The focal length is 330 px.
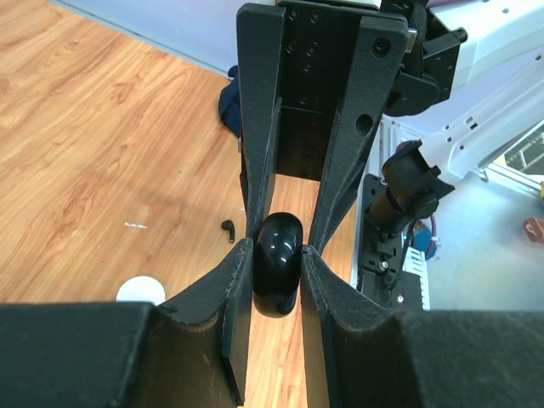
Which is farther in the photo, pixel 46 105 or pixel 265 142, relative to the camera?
pixel 46 105

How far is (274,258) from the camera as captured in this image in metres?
0.135

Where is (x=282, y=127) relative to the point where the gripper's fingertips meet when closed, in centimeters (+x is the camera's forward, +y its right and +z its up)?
(4.0, 0.4, 6.4)

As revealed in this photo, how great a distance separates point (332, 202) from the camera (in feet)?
0.510

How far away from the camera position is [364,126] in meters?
0.155

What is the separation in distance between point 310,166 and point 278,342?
25.8 centimetres

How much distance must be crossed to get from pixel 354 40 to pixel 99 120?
45.9cm

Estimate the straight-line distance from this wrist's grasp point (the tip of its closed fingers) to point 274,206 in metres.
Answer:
0.354

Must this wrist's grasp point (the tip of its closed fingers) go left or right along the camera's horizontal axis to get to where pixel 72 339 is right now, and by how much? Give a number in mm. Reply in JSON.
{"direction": "left", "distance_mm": 19}

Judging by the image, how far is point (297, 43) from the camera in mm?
156

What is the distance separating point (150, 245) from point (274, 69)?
317mm

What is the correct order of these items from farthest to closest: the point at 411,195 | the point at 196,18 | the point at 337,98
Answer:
the point at 196,18
the point at 411,195
the point at 337,98

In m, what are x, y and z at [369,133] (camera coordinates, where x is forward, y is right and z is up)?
(0.153, 0.043, 0.034)

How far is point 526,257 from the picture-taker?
2.068 ft

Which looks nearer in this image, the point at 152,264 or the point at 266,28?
the point at 266,28

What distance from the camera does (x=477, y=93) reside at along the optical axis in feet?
2.212

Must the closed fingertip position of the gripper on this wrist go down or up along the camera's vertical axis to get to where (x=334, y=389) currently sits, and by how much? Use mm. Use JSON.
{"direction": "down", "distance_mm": 17}

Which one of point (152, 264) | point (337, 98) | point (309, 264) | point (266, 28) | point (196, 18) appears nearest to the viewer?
point (309, 264)

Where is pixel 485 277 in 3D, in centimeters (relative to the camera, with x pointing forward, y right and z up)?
(56.0, 35.5, -12.0)

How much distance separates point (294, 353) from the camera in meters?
0.386

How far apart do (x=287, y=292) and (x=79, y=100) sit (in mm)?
517

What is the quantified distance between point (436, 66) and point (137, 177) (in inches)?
15.01

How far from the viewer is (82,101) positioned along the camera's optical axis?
19.79 inches

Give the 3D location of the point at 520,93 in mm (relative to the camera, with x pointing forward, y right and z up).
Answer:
(354, 263, 122)

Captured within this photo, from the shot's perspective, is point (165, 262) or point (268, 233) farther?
point (165, 262)

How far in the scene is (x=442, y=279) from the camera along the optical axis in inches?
20.76

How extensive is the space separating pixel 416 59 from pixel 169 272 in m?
0.333
